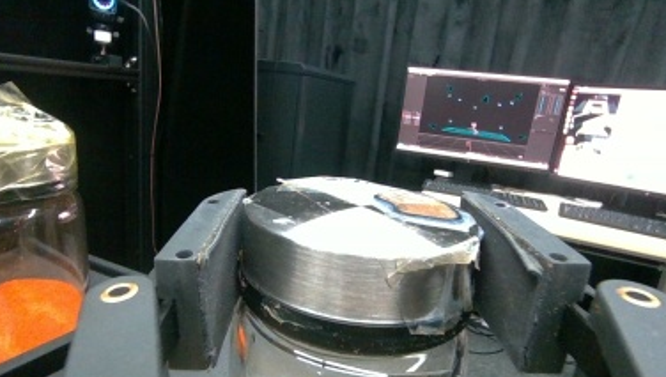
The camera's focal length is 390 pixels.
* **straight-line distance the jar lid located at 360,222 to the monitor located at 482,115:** 6.1 feet
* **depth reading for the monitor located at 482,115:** 5.9 feet
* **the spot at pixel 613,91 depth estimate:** 5.2 feet
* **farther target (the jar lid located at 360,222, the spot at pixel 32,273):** the spot at pixel 32,273
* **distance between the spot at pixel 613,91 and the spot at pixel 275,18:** 5.7 feet
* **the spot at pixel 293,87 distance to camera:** 5.2 feet
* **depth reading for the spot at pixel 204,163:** 4.3 feet
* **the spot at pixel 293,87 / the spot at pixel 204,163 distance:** 1.7 feet
